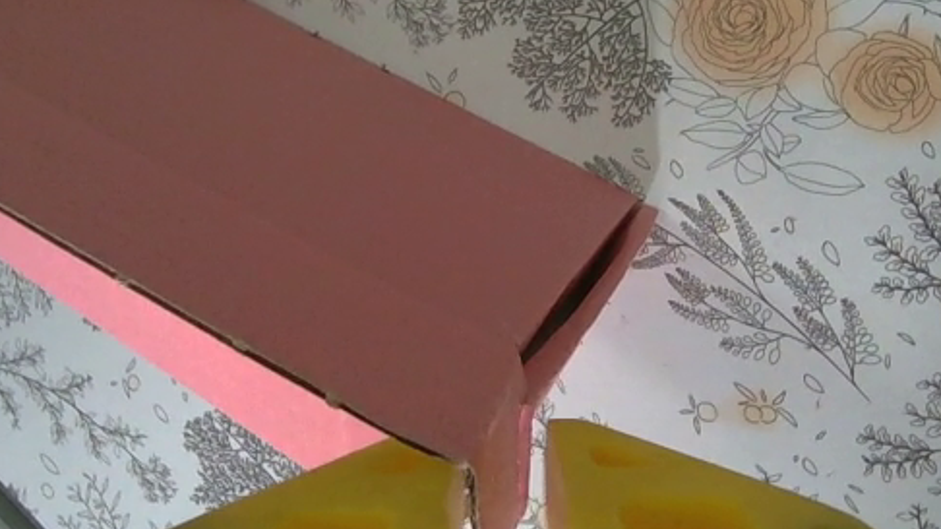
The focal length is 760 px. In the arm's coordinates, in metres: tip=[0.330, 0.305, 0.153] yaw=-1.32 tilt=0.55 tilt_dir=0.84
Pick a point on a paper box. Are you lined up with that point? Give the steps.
Paper box: at (384, 247)
Where the gripper would land: (649, 294)
Error right in the image ≈ -0.027 m
Error up in the image ≈ 0.023 m
Image right, in the arm's axes = (cos(yaw), sin(yaw)) = (cos(-1.32), sin(-1.32)) = (0.248, -0.969)
Image up, in the arm's axes = (-sin(yaw), cos(yaw)) = (0.969, 0.248)
Move = error right × image right + error up × image up = -0.027 × (0.248, -0.969) + 0.023 × (0.969, 0.248) = (0.016, 0.032) m
Goal = tip + move = (0.330, 0.305) + (0.016, 0.032) = (0.346, 0.337) m
Distance to move = √(0.016² + 0.032²) = 0.036 m
Lined up (within 0.02 m)? 0.036 ≥ 0.02, so no
